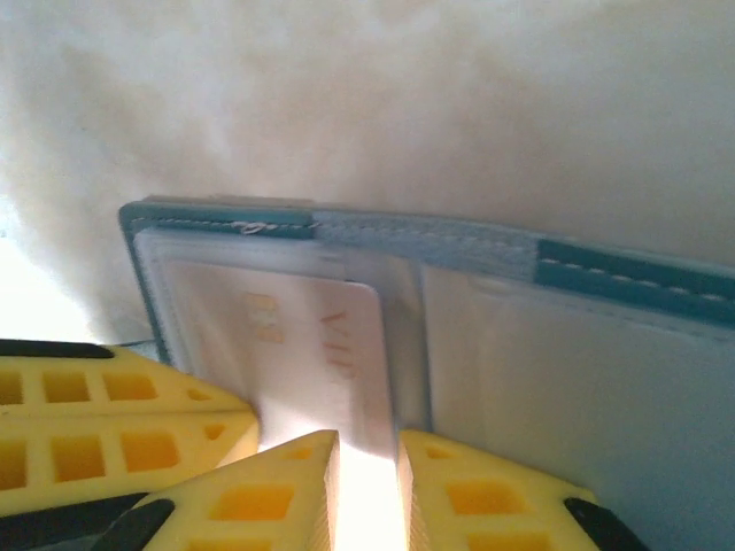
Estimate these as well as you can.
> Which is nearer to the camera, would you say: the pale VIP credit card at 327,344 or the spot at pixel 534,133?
the spot at pixel 534,133
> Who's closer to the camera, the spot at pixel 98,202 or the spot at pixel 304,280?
the spot at pixel 304,280
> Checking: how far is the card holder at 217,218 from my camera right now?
9.5 cm
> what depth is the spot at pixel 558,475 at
7.8 cm
